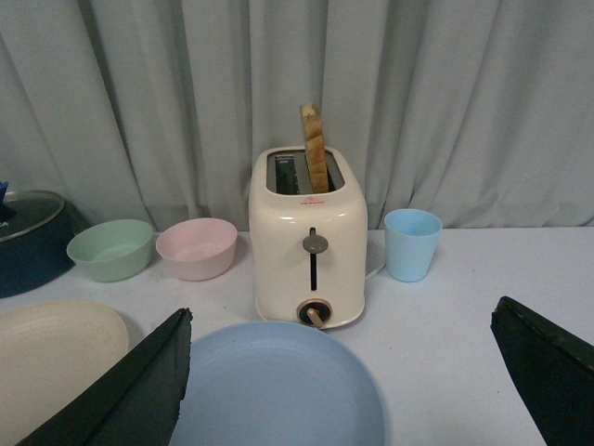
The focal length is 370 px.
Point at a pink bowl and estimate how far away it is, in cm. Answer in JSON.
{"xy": [197, 248], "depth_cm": 58.9}
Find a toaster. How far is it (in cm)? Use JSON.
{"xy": [308, 236], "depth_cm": 36.0}
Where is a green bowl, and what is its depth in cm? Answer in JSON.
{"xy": [102, 243], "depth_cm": 57.6}
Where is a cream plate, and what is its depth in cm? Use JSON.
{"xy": [58, 344], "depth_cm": 42.4}
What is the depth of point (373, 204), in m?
0.598
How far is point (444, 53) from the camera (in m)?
0.461
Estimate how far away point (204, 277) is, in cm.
52.2
